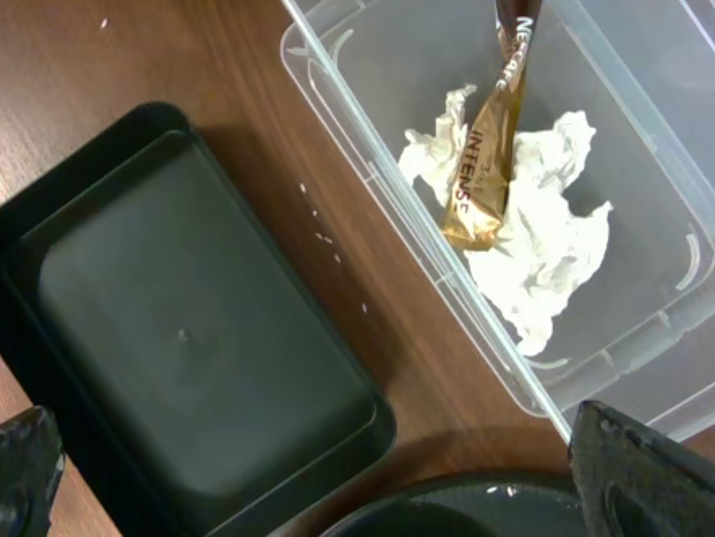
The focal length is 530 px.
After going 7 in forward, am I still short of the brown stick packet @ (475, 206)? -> Yes
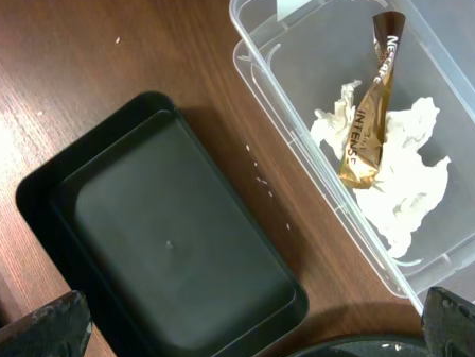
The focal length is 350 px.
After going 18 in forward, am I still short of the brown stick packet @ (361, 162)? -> No
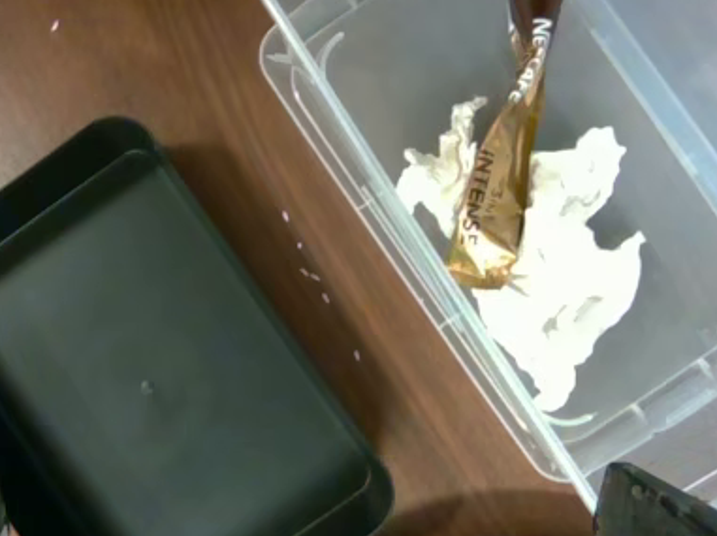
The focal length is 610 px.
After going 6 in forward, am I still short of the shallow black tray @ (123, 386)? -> Yes
